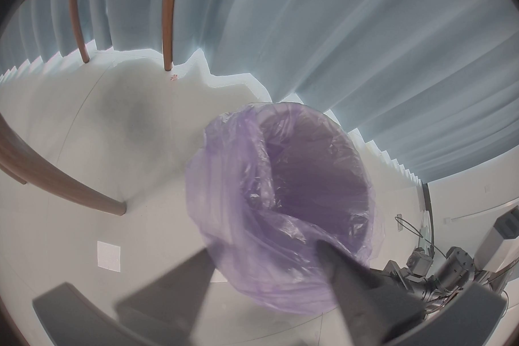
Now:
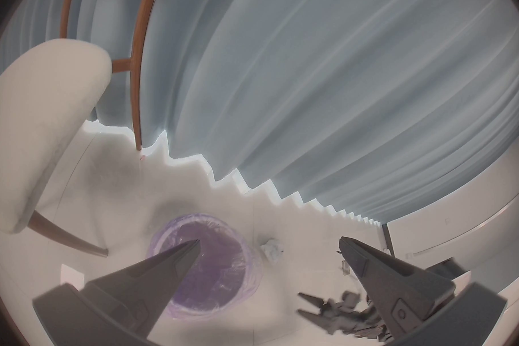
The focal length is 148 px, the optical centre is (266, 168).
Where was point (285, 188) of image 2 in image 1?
[348, 121]
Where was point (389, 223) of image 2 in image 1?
[430, 183]
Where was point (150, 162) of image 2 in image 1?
[184, 83]
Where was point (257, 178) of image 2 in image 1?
[320, 104]
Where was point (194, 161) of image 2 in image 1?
[240, 83]
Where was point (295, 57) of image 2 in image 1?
out of view
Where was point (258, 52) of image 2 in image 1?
out of view
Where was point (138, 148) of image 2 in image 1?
[168, 68]
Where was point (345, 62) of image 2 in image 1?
out of view
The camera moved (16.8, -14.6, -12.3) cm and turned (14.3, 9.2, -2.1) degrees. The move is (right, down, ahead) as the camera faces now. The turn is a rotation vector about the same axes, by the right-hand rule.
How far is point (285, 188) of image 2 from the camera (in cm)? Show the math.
Match in image 1: (348, 121)
Lens distortion: too large to triangulate
Estimated depth ≈ 79.2 cm
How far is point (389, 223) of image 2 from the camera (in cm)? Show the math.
Match in image 1: (430, 183)
Lens distortion: too large to triangulate
Estimated depth ≈ 168.1 cm
